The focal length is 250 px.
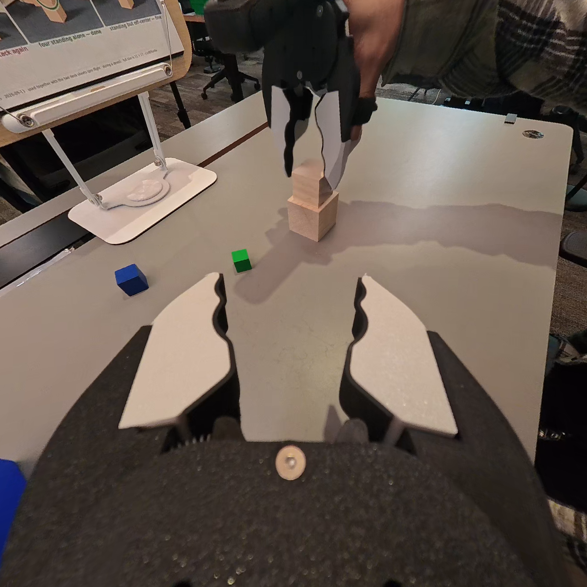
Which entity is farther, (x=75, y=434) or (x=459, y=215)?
(x=459, y=215)

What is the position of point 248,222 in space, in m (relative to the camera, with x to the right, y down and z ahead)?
(-0.071, -0.111, 0.386)

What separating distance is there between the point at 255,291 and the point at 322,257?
0.331ft

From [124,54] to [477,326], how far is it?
53.7 centimetres

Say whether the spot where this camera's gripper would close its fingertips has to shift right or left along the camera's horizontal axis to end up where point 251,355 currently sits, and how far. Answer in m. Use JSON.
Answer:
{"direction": "left", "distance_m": 0.044}

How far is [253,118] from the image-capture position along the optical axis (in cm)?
62.0

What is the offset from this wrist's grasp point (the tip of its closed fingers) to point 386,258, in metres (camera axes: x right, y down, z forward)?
(0.124, -0.037, 0.182)

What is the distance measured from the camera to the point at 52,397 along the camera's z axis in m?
0.24

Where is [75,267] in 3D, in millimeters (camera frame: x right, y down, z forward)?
(-309, -37, 349)

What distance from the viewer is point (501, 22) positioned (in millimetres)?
211

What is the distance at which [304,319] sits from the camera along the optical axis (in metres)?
0.28

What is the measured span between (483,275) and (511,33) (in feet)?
0.74

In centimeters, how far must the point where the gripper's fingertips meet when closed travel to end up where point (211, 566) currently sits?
11.9

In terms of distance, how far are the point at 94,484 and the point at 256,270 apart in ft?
0.94

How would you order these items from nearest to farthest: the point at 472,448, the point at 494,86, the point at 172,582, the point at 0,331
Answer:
the point at 172,582 → the point at 472,448 → the point at 494,86 → the point at 0,331

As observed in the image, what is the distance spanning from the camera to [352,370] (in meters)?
0.07

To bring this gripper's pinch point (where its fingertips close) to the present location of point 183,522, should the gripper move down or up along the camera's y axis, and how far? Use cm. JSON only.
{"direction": "down", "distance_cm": 4.8}

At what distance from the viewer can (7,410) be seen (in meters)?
0.24

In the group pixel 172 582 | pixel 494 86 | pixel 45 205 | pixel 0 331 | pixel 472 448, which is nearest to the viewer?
pixel 172 582

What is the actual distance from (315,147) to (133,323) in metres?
0.47

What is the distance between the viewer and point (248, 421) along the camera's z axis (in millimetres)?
222

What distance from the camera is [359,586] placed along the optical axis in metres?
0.04

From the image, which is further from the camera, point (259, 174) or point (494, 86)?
point (259, 174)

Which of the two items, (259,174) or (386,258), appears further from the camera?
(259,174)

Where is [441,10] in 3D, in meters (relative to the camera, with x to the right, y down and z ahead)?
(0.125, -0.238, 0.207)

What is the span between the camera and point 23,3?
9.60 inches

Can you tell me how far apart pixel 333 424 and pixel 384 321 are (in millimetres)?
163
